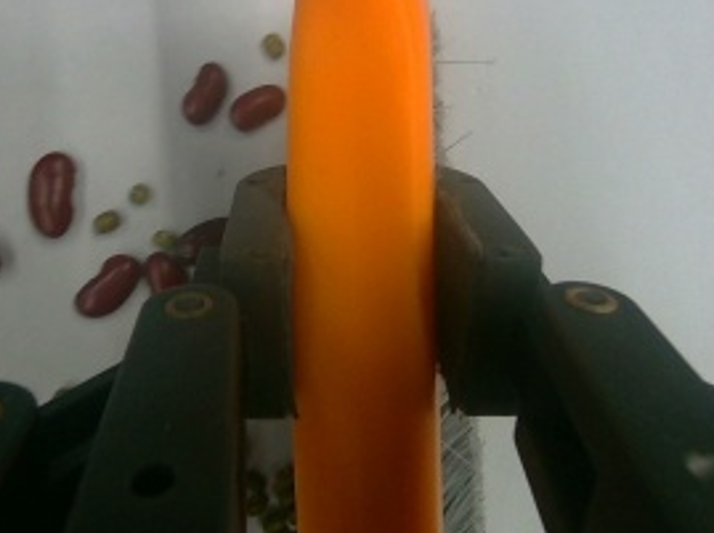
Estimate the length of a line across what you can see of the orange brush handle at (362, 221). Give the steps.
Actual size ~ 2.0 cm
Edge pixels: (293, 223), (431, 221)
Size in pixels = sqrt((431 - 293)**2 + (223 - 221)**2) = 138 px
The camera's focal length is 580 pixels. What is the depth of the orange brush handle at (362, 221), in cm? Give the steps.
Depth = focal length * actual size / size in pixels = 580 * 2.0 / 138 = 8.4 cm
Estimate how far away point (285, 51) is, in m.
0.138
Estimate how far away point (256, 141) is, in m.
0.134
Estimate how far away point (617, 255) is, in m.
0.171
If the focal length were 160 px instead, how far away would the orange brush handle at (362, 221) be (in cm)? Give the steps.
Depth = focal length * actual size / size in pixels = 160 * 2.0 / 138 = 2.3 cm
